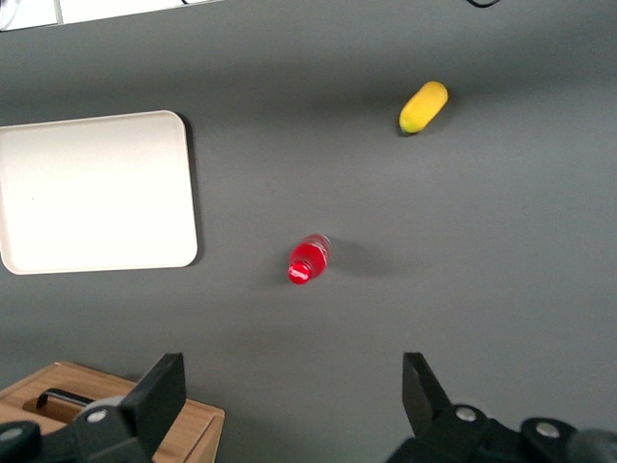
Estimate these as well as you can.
d_depth(pixel x=155, y=326, pixel x=554, y=89) - 0.111 m
3D distance between pixel x=81, y=125 and pixel x=155, y=326 - 0.380 m
depth to pixel x=82, y=161 - 0.654 m
pixel x=174, y=215 observed depth - 0.647 m
